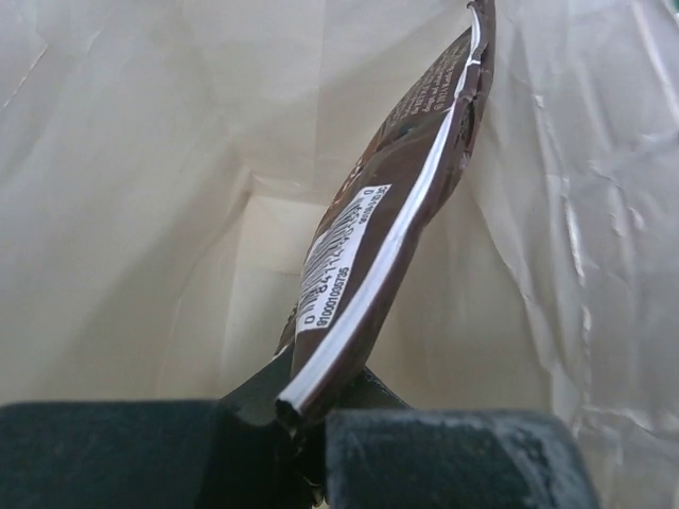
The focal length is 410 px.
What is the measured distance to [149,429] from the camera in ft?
0.104

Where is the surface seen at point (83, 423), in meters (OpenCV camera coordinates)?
(-0.021, 0.013, 0.032)

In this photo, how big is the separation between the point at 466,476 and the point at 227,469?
0.86 inches

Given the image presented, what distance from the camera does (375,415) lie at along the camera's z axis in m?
0.033

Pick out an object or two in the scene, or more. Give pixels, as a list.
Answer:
- brown chip bag (393, 223)

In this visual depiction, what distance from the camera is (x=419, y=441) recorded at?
31 millimetres

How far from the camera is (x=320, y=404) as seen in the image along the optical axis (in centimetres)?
7.2

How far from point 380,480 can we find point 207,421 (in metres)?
0.015

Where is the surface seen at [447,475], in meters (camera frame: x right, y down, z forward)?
(0.007, 0.016, 0.030)

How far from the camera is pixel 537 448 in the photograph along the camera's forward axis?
3.1 centimetres

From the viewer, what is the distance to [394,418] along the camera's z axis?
3.3cm

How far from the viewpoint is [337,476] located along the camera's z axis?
30mm

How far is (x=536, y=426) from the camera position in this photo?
33 mm
